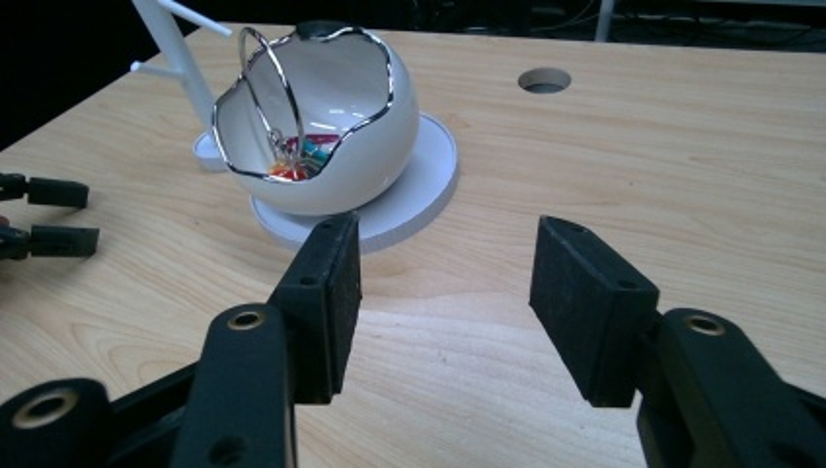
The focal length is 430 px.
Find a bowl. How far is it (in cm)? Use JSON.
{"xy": [316, 110], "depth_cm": 32.4}
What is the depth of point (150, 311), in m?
0.29
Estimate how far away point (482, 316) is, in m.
0.25
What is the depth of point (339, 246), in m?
0.09
